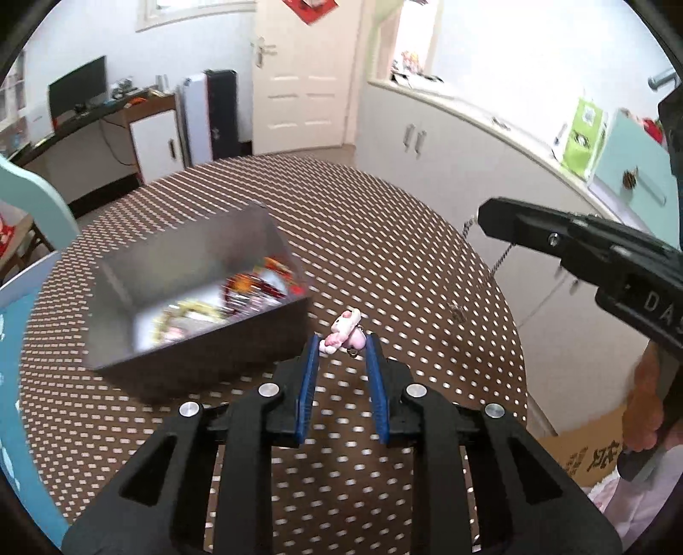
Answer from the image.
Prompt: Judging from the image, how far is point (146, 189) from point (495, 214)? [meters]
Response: 0.431 m

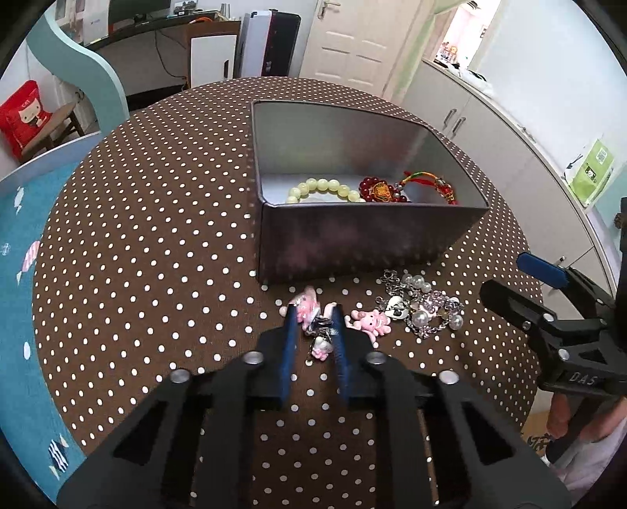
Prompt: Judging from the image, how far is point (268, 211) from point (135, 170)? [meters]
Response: 0.170 m

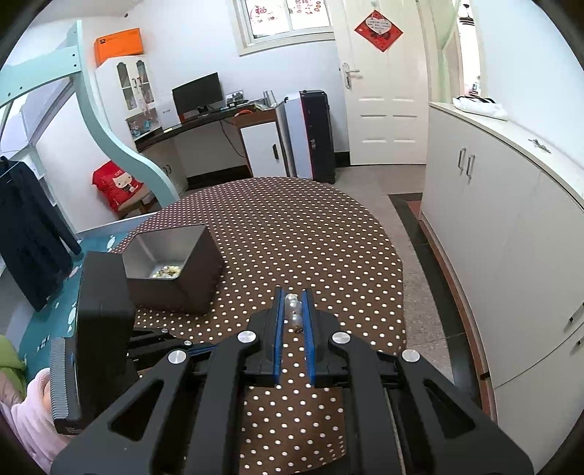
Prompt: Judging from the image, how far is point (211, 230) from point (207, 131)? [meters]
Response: 2.131 m

